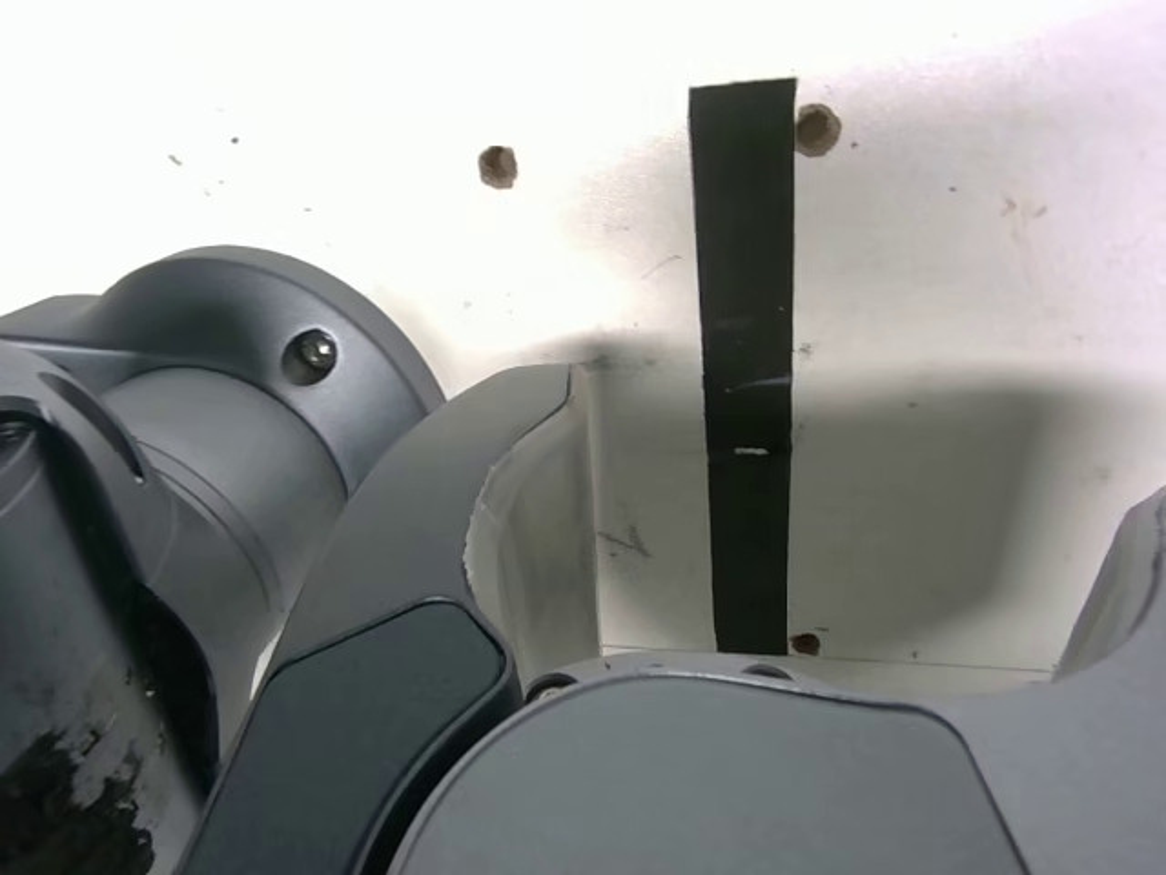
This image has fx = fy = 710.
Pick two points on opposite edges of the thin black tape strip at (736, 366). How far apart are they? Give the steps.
True size: about 2.0 cm
Endpoints: (704, 366), (791, 367)
Size in the image = sqrt((791 - 704)^2 + (367 - 366)^2) = 87 px
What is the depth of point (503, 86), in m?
0.14
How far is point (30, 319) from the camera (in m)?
0.17
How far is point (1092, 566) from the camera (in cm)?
17.2
